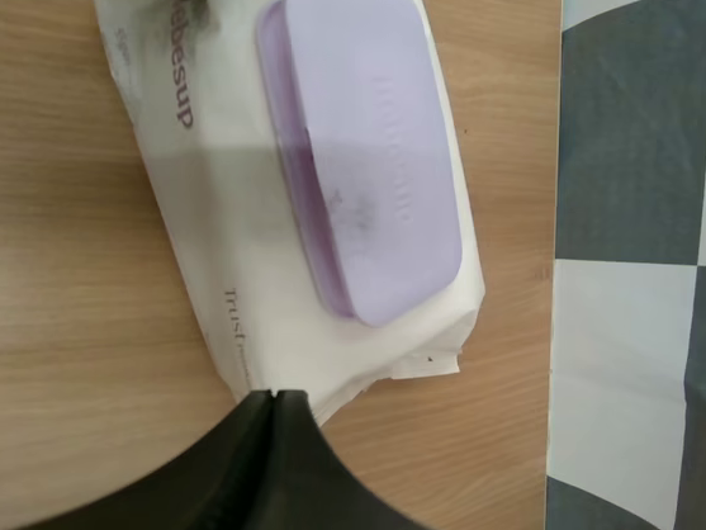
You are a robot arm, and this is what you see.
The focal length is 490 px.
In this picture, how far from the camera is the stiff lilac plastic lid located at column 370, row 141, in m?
It's about 0.166 m away.
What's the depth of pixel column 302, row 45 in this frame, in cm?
Roughly 15.2 cm.
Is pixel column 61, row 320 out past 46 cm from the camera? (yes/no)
No
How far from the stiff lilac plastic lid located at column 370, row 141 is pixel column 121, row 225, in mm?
It comes to 114 mm.
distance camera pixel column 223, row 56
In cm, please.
About 15.0 cm.
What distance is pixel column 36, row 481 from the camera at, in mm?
Its depth is about 192 mm.
